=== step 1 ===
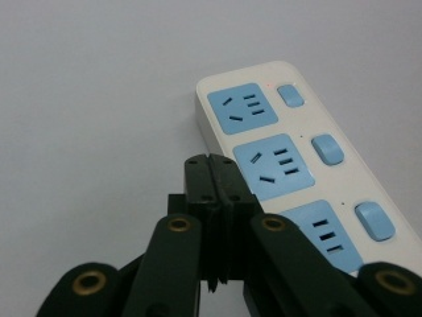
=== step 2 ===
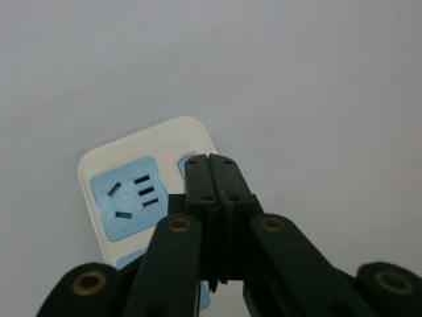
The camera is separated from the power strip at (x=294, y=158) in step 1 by 15.8 centimeters.
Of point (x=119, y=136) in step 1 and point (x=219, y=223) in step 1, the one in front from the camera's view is point (x=219, y=223) in step 1.
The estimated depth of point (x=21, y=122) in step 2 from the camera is 17.5 centimeters.
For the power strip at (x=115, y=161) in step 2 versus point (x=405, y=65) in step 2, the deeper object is point (x=405, y=65) in step 2.
